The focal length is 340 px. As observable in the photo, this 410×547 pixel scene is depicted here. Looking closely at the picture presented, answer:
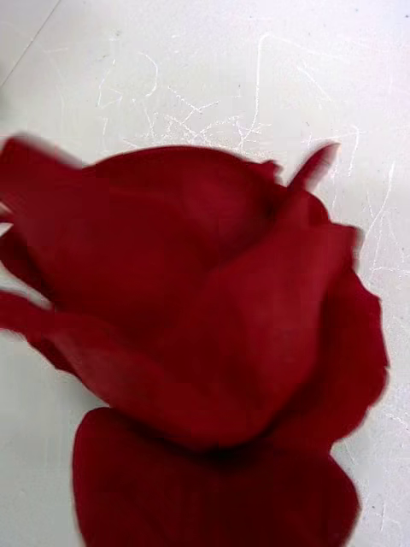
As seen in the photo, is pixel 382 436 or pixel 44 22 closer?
pixel 382 436

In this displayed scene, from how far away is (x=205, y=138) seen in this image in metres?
0.114

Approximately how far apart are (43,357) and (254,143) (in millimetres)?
100

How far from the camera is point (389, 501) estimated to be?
0.099 m

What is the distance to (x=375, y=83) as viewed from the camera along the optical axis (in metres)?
0.112

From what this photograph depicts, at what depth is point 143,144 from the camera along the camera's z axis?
0.116 metres

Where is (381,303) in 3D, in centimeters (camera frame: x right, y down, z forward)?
(5.7, 0.9, 10.5)

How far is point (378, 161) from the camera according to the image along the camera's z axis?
0.109 meters

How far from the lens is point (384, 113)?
111 mm

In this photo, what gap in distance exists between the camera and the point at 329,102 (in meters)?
0.112

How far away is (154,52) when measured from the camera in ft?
0.389

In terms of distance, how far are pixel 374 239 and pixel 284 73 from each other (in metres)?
0.064

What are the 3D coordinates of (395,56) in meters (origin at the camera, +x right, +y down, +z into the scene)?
(0.066, -0.074, 0.112)

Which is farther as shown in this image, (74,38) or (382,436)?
(74,38)

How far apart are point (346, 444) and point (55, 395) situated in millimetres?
93

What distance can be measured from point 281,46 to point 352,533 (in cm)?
15.8

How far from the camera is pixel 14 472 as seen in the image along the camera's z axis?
108 mm

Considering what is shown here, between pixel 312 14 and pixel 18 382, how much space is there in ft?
0.528

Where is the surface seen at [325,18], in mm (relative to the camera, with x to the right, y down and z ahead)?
(43, -89, 115)

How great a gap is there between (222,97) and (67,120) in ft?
0.181

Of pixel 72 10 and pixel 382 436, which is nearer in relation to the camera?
pixel 382 436
